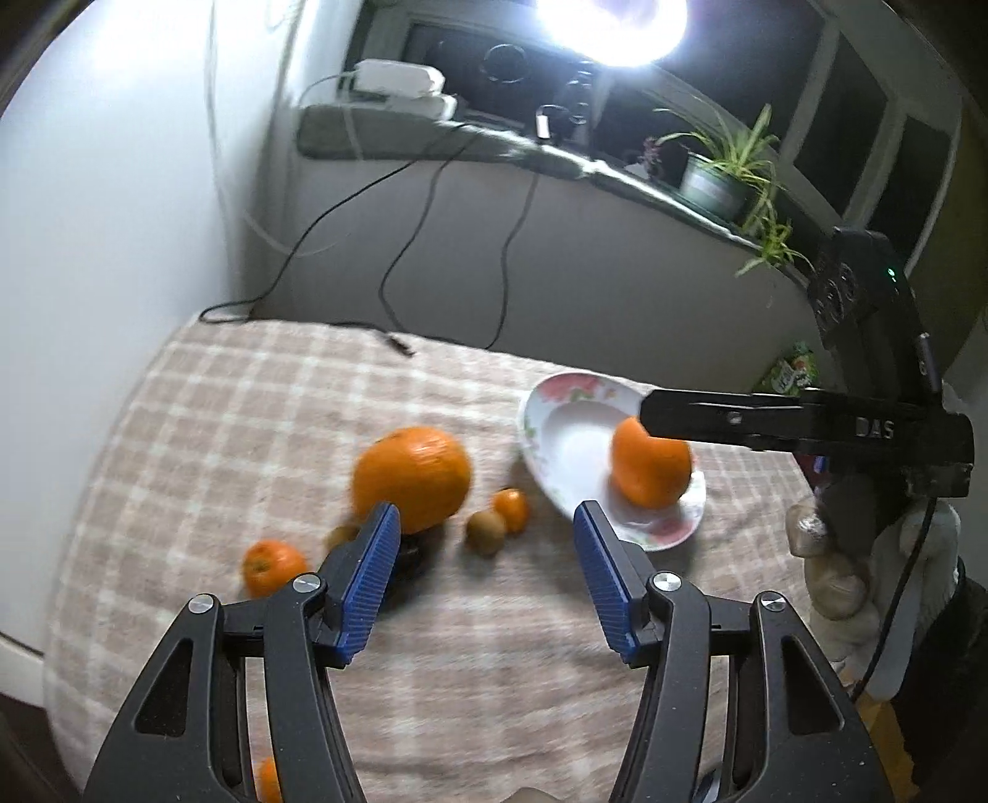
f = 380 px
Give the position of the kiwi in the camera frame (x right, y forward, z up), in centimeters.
(-0.1, 22.6, -7.4)
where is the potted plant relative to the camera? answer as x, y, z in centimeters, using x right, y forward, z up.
(43.5, 52.2, 43.6)
